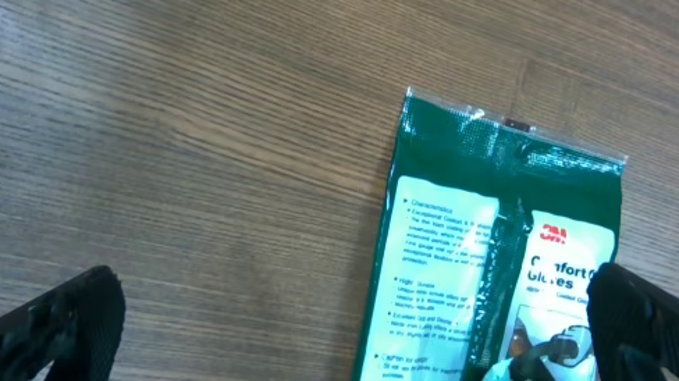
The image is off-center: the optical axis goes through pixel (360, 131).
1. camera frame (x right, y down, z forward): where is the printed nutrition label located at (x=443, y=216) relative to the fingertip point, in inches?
(1.6, 0.2, 4.6)
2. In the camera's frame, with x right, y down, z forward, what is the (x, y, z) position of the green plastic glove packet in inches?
(2.7, 1.7, 8.6)
